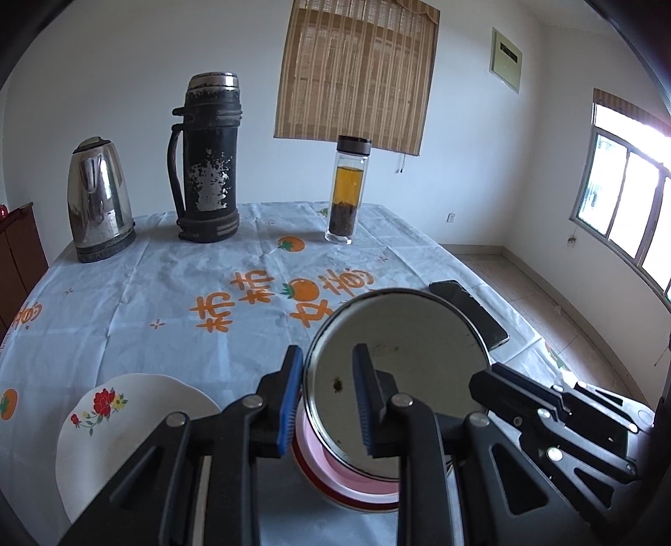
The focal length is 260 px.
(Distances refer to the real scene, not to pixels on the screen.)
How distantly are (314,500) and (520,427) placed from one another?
0.160m

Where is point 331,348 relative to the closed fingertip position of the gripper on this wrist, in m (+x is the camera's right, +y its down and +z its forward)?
(0.003, -0.001, 0.009)

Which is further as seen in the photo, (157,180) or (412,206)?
(412,206)

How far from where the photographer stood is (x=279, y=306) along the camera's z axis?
13.20 inches

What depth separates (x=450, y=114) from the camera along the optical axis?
1.657m

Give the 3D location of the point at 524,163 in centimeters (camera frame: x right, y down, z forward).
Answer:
(235.2, -148.2, 213.2)

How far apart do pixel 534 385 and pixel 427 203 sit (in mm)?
2341

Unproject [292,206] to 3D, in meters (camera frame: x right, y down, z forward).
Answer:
(-0.098, -0.224, 0.682)

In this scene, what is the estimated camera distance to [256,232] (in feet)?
1.687

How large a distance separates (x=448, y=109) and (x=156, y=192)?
237.9 cm

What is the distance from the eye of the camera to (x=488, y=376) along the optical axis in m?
0.110

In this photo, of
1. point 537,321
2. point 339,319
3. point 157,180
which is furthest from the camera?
point 537,321

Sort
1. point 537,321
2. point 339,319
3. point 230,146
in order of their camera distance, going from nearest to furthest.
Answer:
1. point 339,319
2. point 230,146
3. point 537,321

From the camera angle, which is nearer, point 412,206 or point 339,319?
point 339,319

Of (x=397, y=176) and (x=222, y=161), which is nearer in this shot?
(x=222, y=161)

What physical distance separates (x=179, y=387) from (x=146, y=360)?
0.330 ft

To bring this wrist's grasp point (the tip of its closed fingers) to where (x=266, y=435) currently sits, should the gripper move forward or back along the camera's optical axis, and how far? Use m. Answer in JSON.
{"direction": "back", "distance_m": 0.062}

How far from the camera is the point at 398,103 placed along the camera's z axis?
60.43 inches

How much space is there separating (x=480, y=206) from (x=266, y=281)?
277.4cm

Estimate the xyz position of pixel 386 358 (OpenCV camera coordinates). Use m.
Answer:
(0.038, 0.045, 0.156)

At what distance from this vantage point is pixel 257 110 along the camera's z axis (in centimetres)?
133.6

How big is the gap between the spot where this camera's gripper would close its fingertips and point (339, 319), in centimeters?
2.0

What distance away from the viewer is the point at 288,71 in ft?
4.060

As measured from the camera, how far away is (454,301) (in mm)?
389

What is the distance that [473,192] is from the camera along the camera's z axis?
2.198 metres

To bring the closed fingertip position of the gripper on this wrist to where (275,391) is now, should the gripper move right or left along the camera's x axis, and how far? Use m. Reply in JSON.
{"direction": "left", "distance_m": 0.019}

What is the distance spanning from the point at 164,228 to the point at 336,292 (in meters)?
0.432
